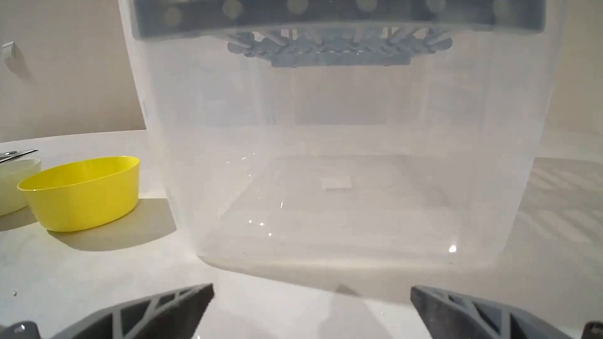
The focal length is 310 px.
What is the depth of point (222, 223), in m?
0.20
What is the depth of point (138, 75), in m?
0.16
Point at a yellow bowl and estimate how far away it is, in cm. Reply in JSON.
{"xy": [83, 194], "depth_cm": 24.0}
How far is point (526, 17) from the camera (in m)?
0.13
